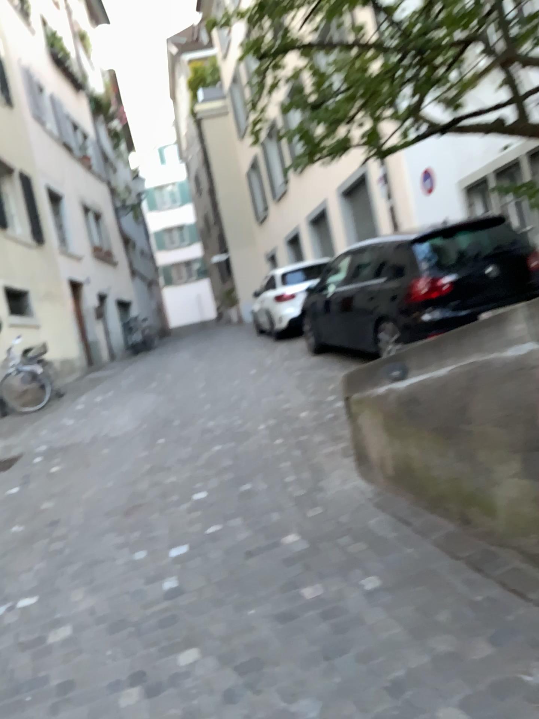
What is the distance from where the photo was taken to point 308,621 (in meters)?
2.28

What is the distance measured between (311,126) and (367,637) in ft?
8.76

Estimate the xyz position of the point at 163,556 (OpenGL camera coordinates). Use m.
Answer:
(-0.53, -1.03, -3.05)

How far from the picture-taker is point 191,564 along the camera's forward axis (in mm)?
2898

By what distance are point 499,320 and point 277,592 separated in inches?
56.1

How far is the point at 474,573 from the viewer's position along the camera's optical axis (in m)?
2.36

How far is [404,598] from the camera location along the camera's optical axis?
90.1 inches

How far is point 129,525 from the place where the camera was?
3.53 m

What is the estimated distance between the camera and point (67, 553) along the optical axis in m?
3.34

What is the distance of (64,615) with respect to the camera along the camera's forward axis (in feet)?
8.91

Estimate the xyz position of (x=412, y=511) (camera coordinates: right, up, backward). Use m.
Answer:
(0.70, -0.77, -2.92)

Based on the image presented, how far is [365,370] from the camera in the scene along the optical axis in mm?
3324

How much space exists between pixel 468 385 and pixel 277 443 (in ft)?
6.69

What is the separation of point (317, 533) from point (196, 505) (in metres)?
0.96

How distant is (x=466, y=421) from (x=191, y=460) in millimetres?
2398

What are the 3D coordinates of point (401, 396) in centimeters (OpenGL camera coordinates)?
(67, -22, -304)

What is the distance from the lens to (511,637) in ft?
6.51

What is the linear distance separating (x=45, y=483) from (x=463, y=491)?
330 centimetres
